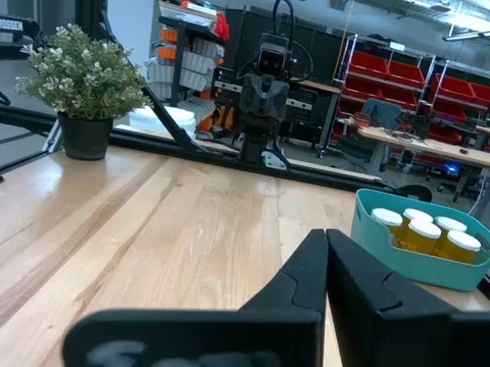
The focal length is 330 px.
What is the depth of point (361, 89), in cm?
450.3
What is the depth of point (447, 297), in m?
0.444
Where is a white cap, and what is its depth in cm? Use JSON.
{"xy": [458, 238], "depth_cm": 47.4}
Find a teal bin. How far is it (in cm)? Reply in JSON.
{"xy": [436, 270], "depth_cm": 44.4}
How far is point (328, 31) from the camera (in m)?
4.485
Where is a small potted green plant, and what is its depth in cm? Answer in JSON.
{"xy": [87, 83], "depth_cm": 50.7}
